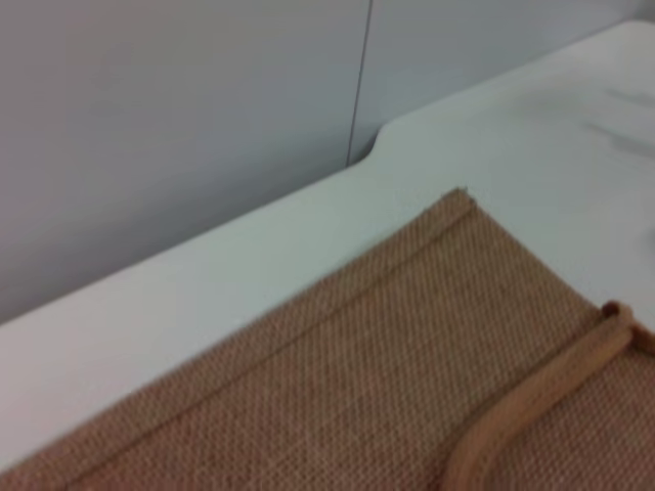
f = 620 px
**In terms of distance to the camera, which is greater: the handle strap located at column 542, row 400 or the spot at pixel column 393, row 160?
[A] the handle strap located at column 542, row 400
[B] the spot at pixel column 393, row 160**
B

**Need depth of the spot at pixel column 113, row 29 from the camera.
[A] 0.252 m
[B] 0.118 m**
A

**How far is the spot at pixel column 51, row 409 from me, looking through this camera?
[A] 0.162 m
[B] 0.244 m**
B

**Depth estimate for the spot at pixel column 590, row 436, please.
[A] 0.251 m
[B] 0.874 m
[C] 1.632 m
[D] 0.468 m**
A

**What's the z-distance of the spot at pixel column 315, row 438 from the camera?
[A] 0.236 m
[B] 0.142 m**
A

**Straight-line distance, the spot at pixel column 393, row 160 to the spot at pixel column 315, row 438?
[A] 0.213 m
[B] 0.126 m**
A

